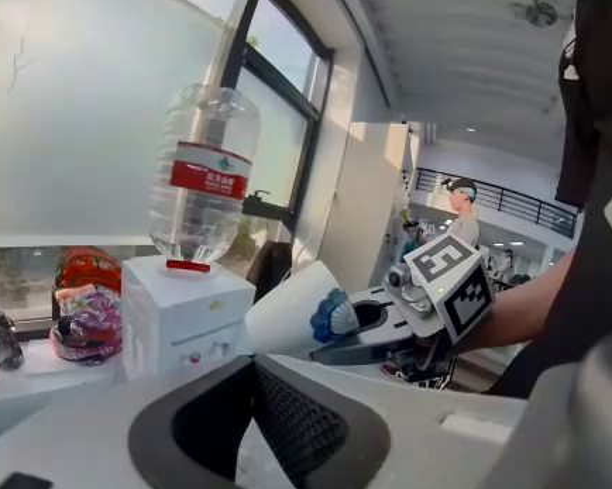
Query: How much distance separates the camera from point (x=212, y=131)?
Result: The scene depth at point (x=212, y=131) is 40 cm.
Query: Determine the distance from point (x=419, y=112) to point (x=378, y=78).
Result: distance from point (x=419, y=112) to point (x=378, y=78) is roughly 78 cm
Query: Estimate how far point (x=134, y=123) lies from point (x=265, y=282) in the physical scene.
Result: A string stretched from point (x=265, y=282) to point (x=134, y=123) would measure 115 cm.
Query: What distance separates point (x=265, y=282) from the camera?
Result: The depth of point (x=265, y=282) is 137 cm.
